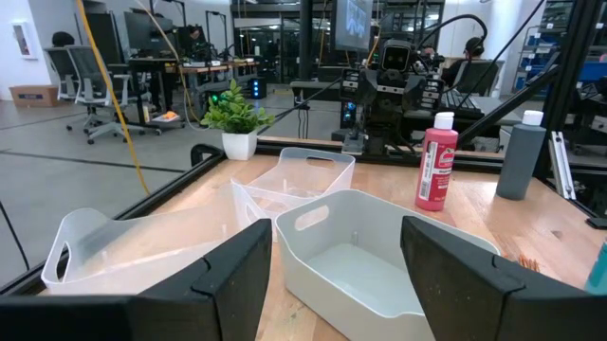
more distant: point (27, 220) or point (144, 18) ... point (144, 18)
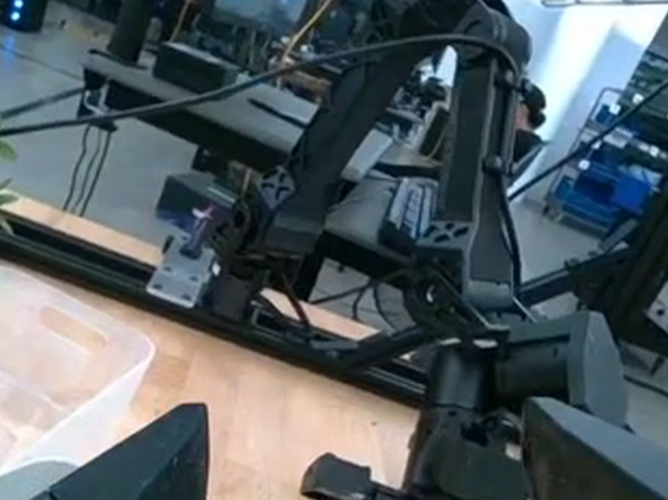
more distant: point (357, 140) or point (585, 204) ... point (585, 204)
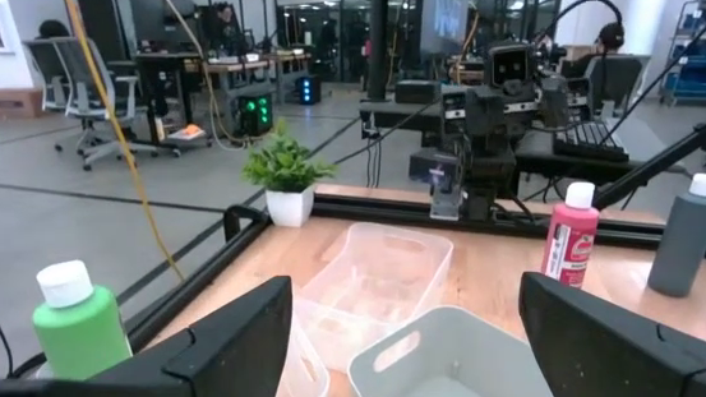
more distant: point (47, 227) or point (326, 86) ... point (326, 86)
